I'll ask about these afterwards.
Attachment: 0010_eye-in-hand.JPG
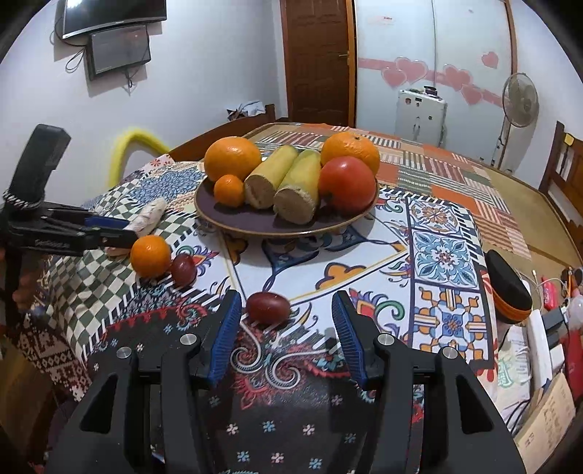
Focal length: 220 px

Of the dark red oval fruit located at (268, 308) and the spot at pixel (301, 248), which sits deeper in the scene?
the spot at pixel (301, 248)
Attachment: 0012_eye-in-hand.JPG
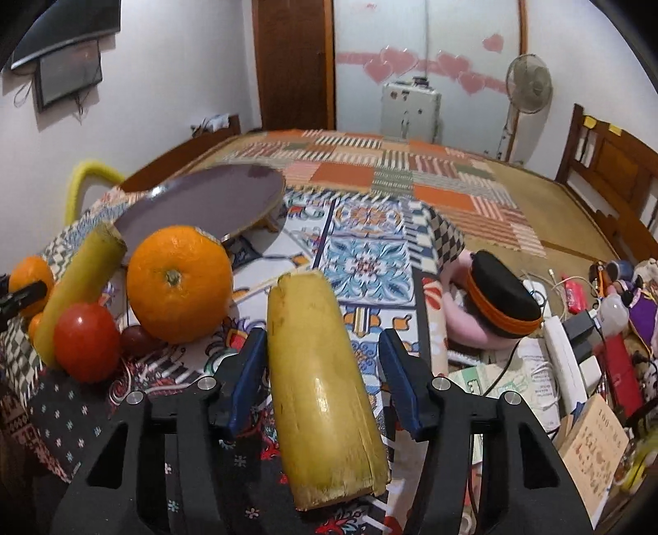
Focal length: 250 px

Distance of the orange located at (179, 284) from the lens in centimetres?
roughly 10.7 centimeters
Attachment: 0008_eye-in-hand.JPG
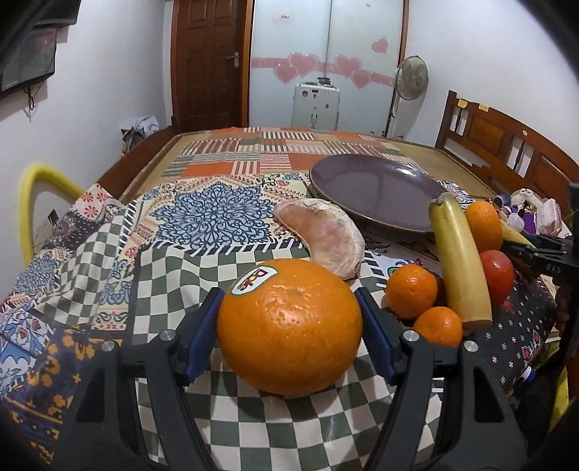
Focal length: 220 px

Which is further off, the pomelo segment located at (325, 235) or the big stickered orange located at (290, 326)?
the pomelo segment
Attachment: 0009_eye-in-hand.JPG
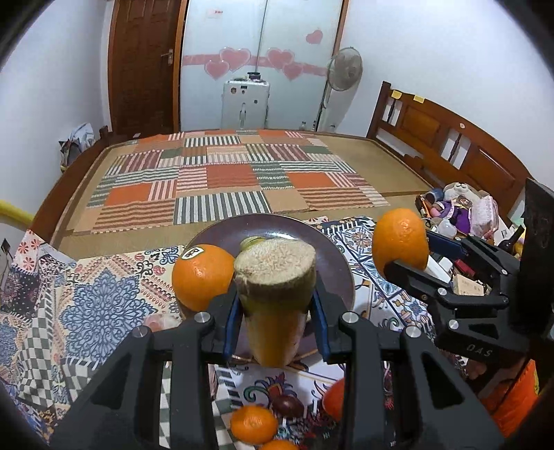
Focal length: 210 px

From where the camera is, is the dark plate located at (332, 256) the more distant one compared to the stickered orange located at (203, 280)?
yes
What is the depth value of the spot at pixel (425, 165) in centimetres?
roughly 111.4 centimeters
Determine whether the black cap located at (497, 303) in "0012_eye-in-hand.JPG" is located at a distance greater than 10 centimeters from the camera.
yes
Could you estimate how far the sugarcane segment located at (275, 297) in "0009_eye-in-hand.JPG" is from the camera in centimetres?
roughly 7.9 centimeters
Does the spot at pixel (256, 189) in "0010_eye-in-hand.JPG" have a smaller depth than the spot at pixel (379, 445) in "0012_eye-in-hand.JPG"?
no
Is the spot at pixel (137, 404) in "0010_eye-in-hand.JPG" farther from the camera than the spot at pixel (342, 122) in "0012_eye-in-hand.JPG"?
no
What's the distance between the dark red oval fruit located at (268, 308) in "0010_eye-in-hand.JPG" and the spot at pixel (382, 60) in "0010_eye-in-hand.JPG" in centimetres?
roughly 214.3 centimeters
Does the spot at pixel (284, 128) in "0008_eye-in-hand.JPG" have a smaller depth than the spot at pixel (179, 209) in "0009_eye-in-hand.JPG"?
no
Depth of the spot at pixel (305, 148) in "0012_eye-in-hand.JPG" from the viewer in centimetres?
roughly 94.9 centimeters
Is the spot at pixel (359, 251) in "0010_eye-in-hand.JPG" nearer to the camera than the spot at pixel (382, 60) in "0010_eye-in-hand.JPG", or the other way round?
the spot at pixel (359, 251) in "0010_eye-in-hand.JPG"
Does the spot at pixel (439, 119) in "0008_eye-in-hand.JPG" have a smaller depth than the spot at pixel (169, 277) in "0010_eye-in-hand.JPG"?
no
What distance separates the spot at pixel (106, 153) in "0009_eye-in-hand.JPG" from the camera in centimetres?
roughly 82.1 centimeters
